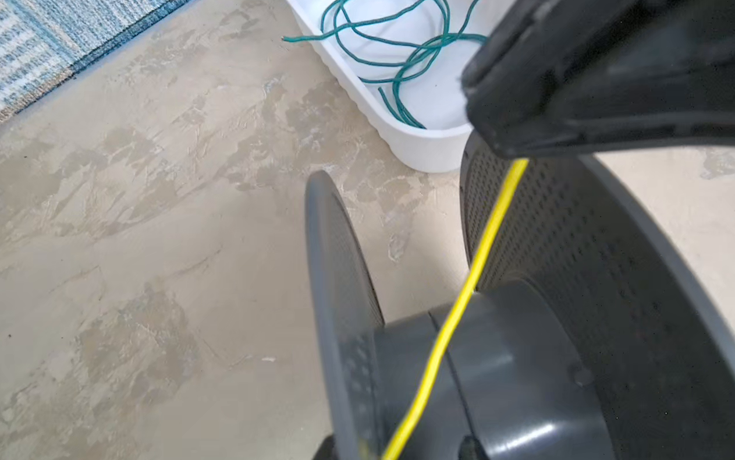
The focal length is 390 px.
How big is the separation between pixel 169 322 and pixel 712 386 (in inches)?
12.17

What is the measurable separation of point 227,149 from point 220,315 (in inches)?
5.25

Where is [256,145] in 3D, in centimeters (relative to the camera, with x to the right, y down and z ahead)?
(-9.3, -6.6, 34.3)

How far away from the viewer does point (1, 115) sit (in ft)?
1.380

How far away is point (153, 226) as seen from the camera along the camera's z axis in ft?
1.077

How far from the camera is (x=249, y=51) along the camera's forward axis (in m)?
0.387

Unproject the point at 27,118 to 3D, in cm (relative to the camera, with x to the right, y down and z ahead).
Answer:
(-31.4, -9.7, 39.6)

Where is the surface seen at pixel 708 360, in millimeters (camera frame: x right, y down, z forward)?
(60, 22, 64)

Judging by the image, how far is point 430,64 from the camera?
34.1 centimetres

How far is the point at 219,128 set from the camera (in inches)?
14.00

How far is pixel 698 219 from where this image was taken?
0.854 ft

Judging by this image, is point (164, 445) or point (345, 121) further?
point (345, 121)

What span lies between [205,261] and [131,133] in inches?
5.78

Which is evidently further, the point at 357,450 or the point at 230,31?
the point at 230,31

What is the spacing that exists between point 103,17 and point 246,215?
275mm

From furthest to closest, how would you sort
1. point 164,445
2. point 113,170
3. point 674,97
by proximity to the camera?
point 113,170 > point 164,445 > point 674,97

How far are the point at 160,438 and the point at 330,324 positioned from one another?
255mm

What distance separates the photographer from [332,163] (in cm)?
32.4

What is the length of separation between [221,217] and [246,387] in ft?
0.409

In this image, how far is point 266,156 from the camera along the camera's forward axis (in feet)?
1.105

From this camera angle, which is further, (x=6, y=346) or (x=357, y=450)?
(x=6, y=346)

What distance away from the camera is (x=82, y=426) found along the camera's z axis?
0.277 meters

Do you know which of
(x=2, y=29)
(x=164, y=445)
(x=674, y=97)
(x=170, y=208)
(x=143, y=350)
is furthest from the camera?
(x=2, y=29)
